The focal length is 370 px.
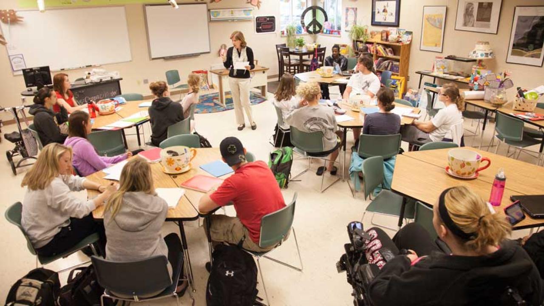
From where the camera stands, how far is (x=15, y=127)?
7066 mm

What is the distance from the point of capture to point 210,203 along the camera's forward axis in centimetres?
250

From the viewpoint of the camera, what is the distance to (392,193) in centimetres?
336

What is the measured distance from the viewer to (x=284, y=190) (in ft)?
14.7

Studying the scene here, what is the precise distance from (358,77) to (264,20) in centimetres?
493

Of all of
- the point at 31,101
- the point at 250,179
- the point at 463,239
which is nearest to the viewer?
the point at 463,239

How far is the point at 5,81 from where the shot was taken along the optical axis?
6.82 m

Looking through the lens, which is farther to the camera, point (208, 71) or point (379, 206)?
point (208, 71)

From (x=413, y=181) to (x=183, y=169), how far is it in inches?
73.0

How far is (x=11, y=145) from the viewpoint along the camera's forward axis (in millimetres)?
6195

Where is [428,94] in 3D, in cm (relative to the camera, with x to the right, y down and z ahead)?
(246, -92, 584)

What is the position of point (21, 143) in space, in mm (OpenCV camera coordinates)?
(-3564, -142, 5285)

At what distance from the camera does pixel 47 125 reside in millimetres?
4164

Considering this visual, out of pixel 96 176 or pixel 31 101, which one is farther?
pixel 31 101

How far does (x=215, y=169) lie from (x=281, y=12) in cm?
835

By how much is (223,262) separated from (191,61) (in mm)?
7175

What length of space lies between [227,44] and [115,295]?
7.81m

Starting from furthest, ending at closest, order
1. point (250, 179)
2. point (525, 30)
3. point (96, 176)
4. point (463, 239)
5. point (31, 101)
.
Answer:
point (31, 101) > point (525, 30) > point (96, 176) > point (250, 179) > point (463, 239)

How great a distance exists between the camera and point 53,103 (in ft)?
14.6

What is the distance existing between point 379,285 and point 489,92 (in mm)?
4459

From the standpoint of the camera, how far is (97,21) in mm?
7445

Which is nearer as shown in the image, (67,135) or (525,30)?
(67,135)

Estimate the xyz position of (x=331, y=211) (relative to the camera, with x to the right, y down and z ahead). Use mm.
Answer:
(646, 632, 4012)
